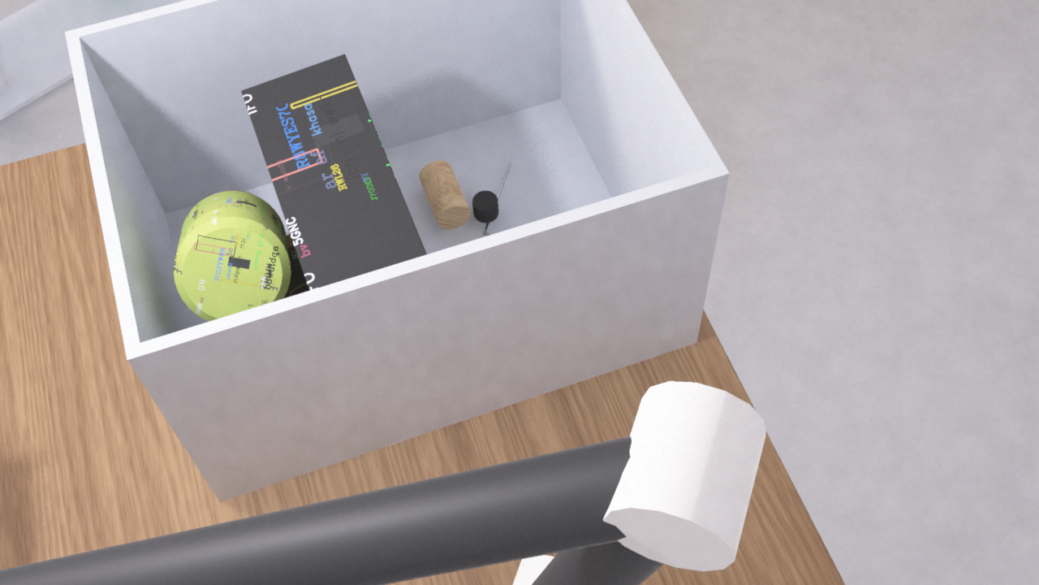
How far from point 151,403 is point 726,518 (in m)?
0.606

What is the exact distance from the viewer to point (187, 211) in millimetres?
1020

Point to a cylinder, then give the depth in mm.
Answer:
(444, 195), 982 mm

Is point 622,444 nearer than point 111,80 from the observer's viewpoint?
Yes

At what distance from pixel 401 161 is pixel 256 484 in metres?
0.335

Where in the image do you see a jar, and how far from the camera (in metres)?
[231, 255], 0.765 metres

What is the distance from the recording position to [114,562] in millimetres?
539

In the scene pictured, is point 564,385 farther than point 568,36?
No

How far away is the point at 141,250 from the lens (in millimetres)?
814

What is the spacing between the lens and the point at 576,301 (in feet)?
2.665

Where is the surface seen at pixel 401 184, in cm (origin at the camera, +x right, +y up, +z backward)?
(-10.8, 9.9, -103.0)

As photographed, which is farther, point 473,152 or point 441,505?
point 473,152

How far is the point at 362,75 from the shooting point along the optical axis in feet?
3.175

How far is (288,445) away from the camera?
0.835 metres

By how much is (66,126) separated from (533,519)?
1.777 m

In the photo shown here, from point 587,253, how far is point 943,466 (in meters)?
1.035

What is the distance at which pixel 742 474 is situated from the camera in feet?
1.504

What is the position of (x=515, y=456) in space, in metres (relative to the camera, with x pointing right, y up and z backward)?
(-0.003, -0.128, -0.881)

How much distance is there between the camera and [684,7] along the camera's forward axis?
6.949 feet
